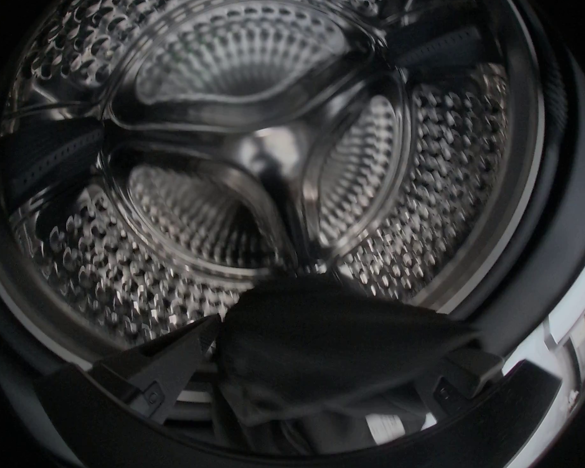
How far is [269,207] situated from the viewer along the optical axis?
0.22 meters

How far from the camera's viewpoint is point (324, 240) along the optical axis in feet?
0.99

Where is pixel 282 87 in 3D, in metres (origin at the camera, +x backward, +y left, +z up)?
(-0.149, 0.012, 0.167)

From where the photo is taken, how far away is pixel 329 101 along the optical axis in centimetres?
17.1

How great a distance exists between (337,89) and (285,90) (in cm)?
7.2

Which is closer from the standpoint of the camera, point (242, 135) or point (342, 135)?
point (242, 135)

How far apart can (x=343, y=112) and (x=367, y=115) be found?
0.196 ft

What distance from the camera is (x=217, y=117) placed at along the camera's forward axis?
14.6cm

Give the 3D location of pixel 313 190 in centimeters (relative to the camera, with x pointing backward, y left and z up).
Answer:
(-22.7, -2.9, 6.1)

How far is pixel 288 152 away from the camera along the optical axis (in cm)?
18.1

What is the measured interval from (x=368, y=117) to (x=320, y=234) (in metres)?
0.21

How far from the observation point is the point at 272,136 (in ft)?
0.56

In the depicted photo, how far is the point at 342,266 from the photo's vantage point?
1.058 ft

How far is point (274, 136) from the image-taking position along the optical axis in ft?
0.57

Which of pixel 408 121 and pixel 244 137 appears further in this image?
pixel 408 121

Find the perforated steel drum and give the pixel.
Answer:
(244,148)

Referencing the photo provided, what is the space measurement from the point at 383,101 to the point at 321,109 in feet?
0.43

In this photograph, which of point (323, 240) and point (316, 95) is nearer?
point (316, 95)
